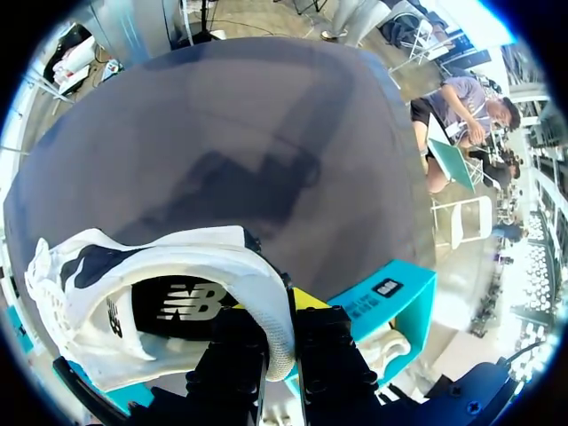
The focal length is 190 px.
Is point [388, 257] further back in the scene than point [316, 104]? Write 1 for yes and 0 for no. 1
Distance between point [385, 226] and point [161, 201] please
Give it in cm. 48 cm
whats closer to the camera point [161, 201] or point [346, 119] point [161, 201]
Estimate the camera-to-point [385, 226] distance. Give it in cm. 41 cm
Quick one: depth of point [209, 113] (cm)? 28 cm
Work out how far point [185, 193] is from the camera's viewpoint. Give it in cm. 28 cm
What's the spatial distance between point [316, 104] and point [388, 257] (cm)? 41 cm
